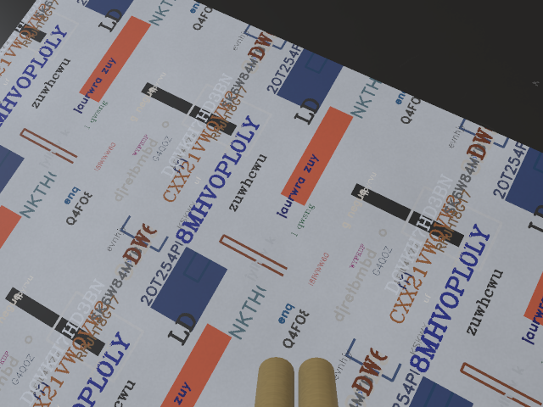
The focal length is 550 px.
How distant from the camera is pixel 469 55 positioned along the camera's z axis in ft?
0.624

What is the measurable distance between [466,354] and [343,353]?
0.119ft

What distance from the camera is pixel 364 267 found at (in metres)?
0.173

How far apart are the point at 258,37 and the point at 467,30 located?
0.243ft

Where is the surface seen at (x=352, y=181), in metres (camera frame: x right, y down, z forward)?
(0.027, -0.007, 0.181)

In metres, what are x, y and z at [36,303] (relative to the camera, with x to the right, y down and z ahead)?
(-0.076, 0.032, 0.179)

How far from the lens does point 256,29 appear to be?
0.200 meters

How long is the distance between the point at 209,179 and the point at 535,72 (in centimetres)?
11.7

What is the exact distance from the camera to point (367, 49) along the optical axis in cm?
19.4

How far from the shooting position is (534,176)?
0.578 feet

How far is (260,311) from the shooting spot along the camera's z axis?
0.564ft

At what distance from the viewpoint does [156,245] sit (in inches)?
7.12

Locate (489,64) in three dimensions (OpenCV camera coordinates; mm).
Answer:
(75, -48, 189)

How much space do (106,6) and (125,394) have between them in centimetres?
14.0

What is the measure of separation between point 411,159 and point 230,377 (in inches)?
3.56

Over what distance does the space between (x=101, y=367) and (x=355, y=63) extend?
132mm

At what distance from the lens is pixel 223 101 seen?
0.635 feet

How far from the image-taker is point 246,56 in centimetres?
19.8
